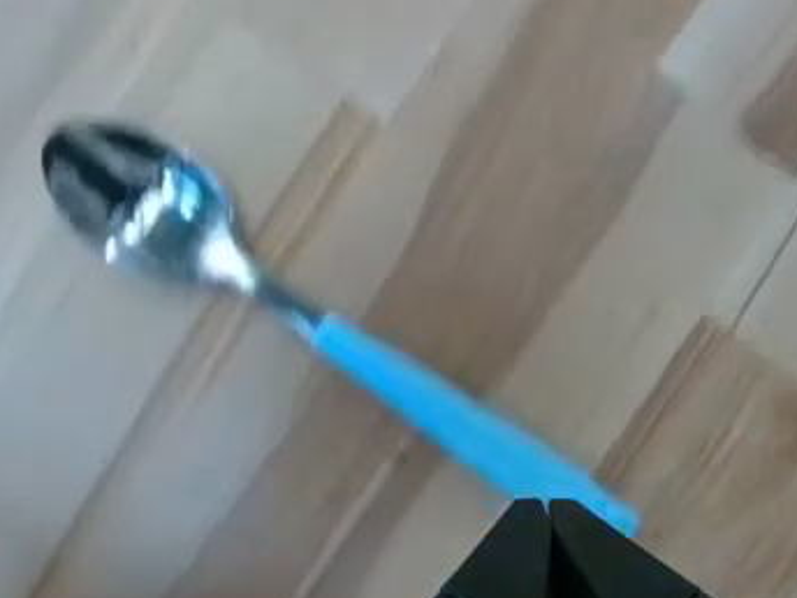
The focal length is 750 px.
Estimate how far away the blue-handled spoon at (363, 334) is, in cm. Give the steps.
True span ≈ 13.5 cm
Edges: (42, 146), (552, 445)
Span in the image = sqrt((552 - 42)^2 + (445 - 146)^2) = 591 px
Distance from the camera = focal length * true span / span in the image = 750 * 13.5 / 591 = 17.1 cm
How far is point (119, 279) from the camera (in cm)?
17.2
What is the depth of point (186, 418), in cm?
17.7
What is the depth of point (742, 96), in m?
0.178
